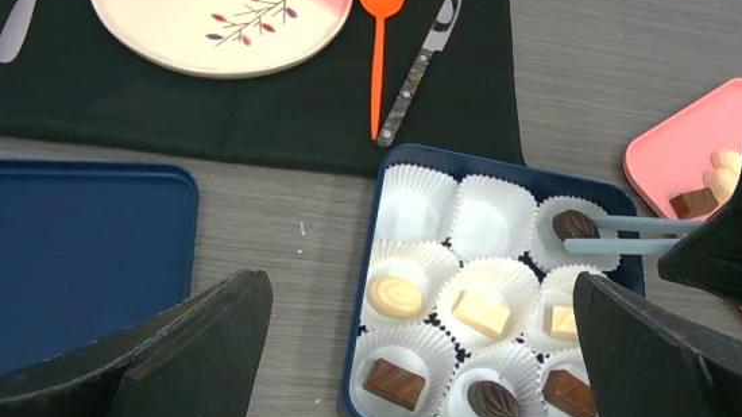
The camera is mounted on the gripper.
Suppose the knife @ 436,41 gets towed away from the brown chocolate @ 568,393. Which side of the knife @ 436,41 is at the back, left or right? Right.
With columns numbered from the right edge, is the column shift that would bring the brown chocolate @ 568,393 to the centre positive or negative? Positive.
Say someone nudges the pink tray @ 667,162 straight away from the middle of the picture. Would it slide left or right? Right.
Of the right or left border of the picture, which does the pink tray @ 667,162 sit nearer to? Right.
